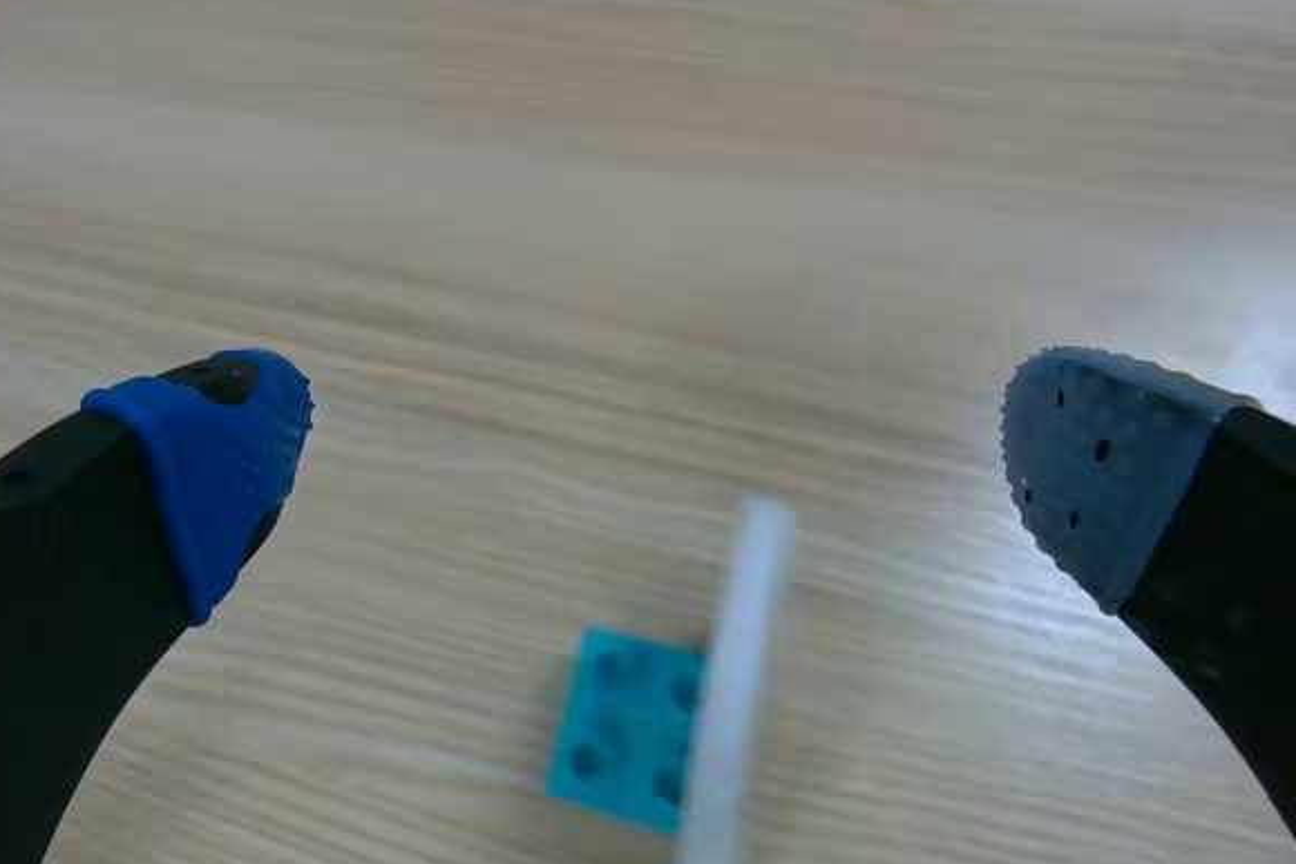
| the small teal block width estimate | 24 mm |
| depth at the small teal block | 166 mm |
